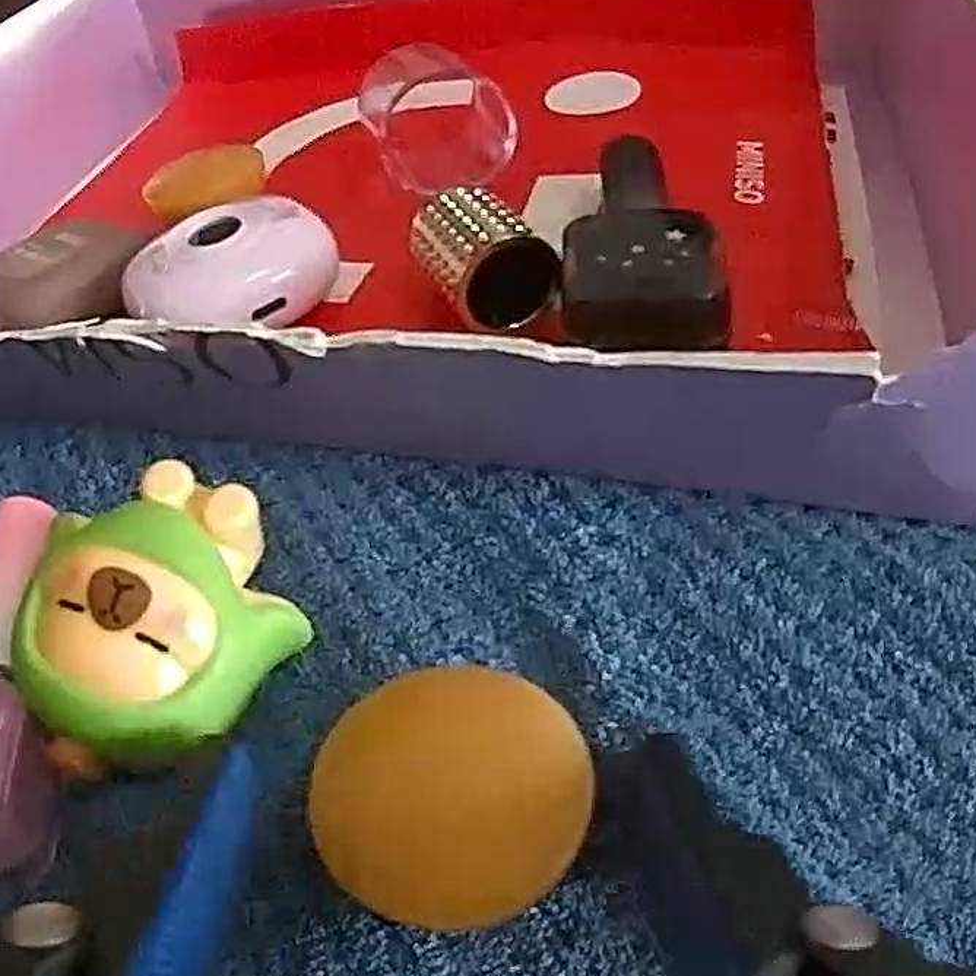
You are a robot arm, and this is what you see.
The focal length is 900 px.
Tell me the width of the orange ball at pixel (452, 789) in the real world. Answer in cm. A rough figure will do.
My estimate is 4 centimeters.

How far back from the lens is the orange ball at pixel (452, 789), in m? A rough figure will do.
0.11 meters or so.

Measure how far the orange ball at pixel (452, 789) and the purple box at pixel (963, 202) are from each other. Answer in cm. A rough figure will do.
It's about 16 centimeters.

